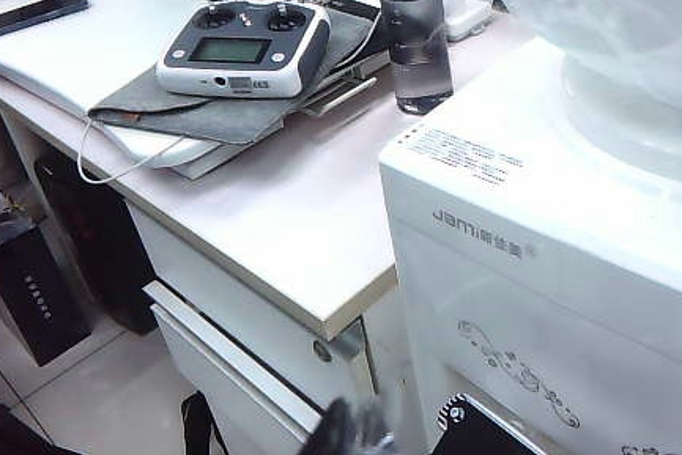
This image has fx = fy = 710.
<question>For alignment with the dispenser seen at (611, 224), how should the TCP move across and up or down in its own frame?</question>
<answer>right by 0.096 meters / down by 0.130 meters</answer>
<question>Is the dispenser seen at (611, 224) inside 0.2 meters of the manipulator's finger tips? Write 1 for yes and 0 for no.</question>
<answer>0</answer>
